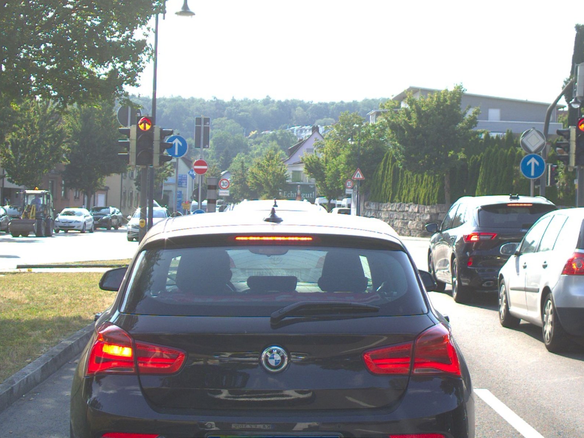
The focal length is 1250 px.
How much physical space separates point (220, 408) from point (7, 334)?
8.41 m

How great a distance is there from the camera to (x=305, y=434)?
4740 millimetres

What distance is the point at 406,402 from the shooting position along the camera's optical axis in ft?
16.1

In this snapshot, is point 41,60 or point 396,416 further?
point 41,60

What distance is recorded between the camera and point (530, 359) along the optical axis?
12141 mm

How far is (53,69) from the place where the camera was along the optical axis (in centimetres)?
1799

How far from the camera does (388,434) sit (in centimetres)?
481

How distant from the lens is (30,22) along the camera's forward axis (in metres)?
15.6

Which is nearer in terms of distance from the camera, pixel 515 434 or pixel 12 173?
pixel 515 434

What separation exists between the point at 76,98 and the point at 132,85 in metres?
1.31

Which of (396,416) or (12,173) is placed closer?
(396,416)

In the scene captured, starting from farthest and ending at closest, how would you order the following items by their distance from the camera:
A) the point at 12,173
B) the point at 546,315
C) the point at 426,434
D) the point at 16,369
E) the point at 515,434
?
the point at 12,173
the point at 546,315
the point at 16,369
the point at 515,434
the point at 426,434

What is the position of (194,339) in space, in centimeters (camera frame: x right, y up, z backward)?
(-38, -47, -488)

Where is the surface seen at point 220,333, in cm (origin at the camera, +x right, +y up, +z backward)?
(-28, -45, -490)

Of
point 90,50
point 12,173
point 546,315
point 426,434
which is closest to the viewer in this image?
point 426,434

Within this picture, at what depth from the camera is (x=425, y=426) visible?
4.90 meters

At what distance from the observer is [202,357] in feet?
16.1

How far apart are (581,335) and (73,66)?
7.41 m

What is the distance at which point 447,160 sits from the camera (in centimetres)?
6165

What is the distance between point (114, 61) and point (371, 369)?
12388 millimetres

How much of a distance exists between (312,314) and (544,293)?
8.82m

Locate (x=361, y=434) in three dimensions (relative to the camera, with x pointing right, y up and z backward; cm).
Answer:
(26, -82, -480)

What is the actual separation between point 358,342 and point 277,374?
352mm
